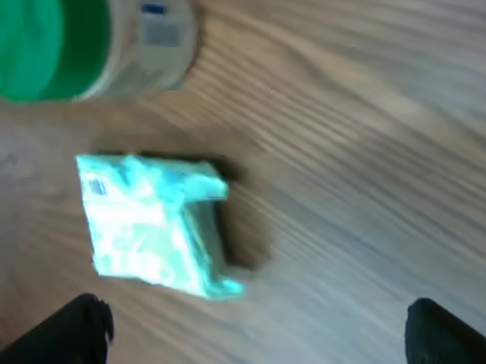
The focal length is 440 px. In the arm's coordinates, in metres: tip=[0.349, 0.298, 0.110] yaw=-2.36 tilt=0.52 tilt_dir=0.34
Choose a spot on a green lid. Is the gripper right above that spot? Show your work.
Green lid: pixel (32, 0)
Going straight down, the gripper lands at: (386, 188)
Offset right in the image ≈ -0.115 m
Offset up in the image ≈ 0.077 m
Image right, in the arm's axes = (cos(yaw), sin(yaw)) = (cos(-2.36), sin(-2.36)) = (-0.710, -0.704)
Image up, in the arm's axes = (-sin(yaw), cos(yaw)) = (0.704, -0.710)
Move = offset right × image right + offset up × image up = -0.115 × (-0.710, -0.704) + 0.077 × (0.704, -0.710) = (0.136, 0.026) m
Target = tip + move = (0.349, 0.298) + (0.136, 0.026) = (0.485, 0.324) m
Length of the move = √(0.136² + 0.026²) = 0.138 m
Lined up (within 0.02 m)? 0.138 ≥ 0.02, so no
